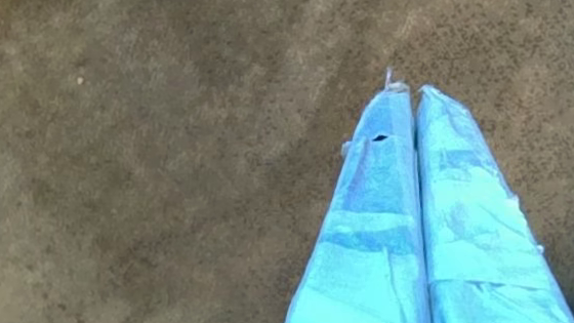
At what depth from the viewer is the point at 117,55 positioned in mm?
522

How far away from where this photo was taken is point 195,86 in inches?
20.55

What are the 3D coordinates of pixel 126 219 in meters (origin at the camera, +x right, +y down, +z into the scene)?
(-0.128, 0.047, 0.550)

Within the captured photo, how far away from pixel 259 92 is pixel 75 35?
148 mm

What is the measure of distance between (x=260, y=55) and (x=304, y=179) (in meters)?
0.103

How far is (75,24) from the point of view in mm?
521

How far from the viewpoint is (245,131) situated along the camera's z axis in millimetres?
526

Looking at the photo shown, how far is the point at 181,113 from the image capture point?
527 mm

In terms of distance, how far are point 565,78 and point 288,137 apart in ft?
0.724

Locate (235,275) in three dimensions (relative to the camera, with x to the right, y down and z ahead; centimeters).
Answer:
(-4.1, 9.3, 55.1)

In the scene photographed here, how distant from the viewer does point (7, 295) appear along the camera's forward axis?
1.883 ft

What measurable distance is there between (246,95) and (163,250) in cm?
14.5

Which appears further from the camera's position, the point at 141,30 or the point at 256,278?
the point at 256,278

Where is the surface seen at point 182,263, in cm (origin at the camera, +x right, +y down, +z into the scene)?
(-8.4, 8.3, 55.3)

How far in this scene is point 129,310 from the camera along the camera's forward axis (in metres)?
0.566

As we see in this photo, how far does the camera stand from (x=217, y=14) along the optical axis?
1.670ft

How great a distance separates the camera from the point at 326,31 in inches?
19.84

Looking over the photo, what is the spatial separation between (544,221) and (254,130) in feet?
0.800

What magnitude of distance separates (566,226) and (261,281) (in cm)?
25.2
